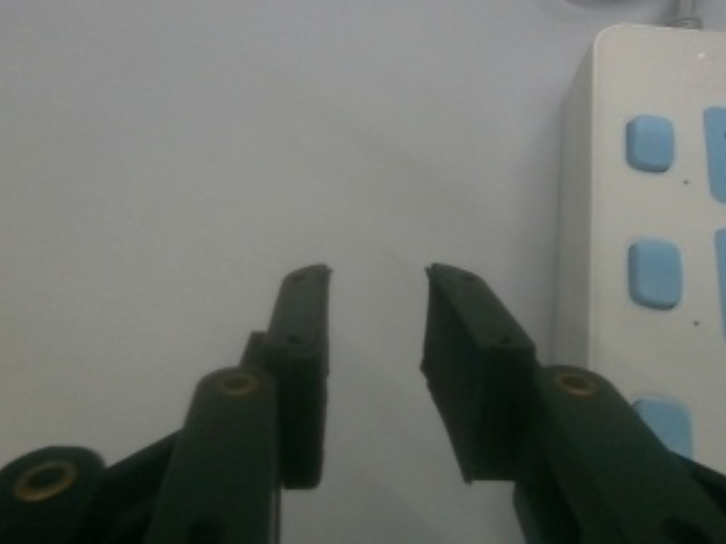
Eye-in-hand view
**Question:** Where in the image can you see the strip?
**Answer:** (695, 227)

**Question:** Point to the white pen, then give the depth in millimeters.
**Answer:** I can't spot any white pen.

